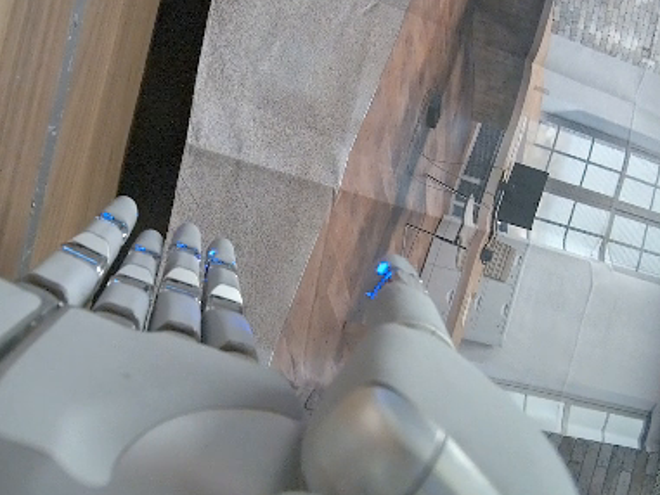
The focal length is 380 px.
**Compute the depth of the spot at (435, 47) in camera coordinates. [centimeters]**
~51.8cm

**Where along the depth axis is the spot at (139, 92), counting from the camera? [centimeters]**
~41.9cm

**is the camera less than 90cm away from the spot at (304, 108)
(Y/N)**
Y

**What's the distance from my viewpoint to the spot at (433, 267)? [centimeters]**
~54.6cm

**Which one's further back, the spot at (0, 102) or the spot at (468, 302)?**
The spot at (468, 302)

**distance from the spot at (385, 116) to the spot at (139, 92)? [centimeters]**
~30.4cm

**How far back from the lens is the spot at (385, 116)? [centimeters]**
~50.3cm

**dist the spot at (435, 47) to the spot at (304, 108)? [centimeters]**
~18.7cm

